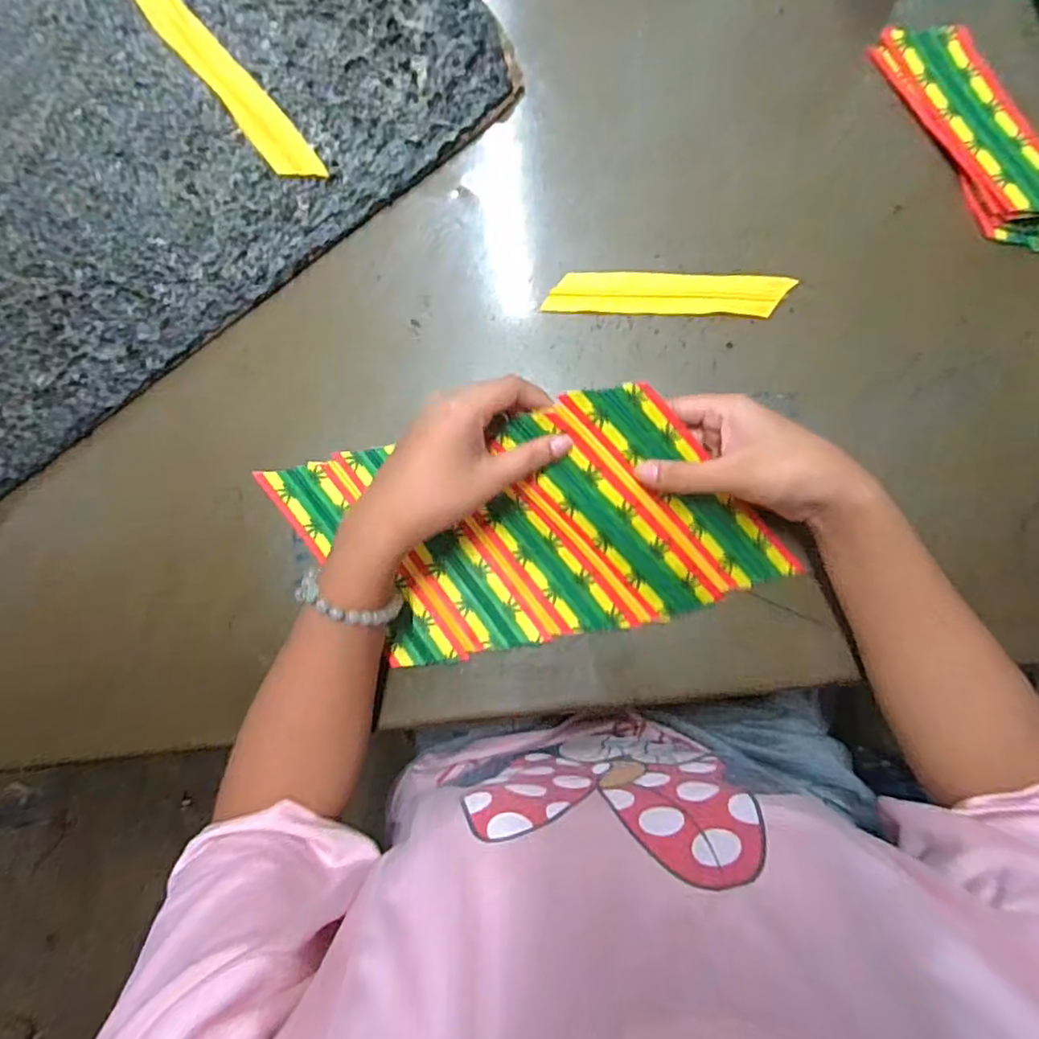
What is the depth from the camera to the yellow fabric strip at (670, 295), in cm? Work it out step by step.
Edges: (550, 291), (785, 297)
Real size across the line of sight ≈ 17.2 cm
Size in pixels = √((785 - 550)² + (297 - 291)²) = 235 px
Focal length ≈ 600 px
Distance from the camera = focal length · real size / size in pixels = 600 · 17.2 / 235 = 43.9 cm
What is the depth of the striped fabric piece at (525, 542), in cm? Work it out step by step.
Edges: (256, 473), (800, 570)
Real size across the line of sight ≈ 36.0 cm
Size in pixels = √((800 - 256)² + (570 - 473)²) = 553 px
Distance from the camera = focal length · real size / size in pixels = 600 · 36.0 / 553 = 39.1 cm
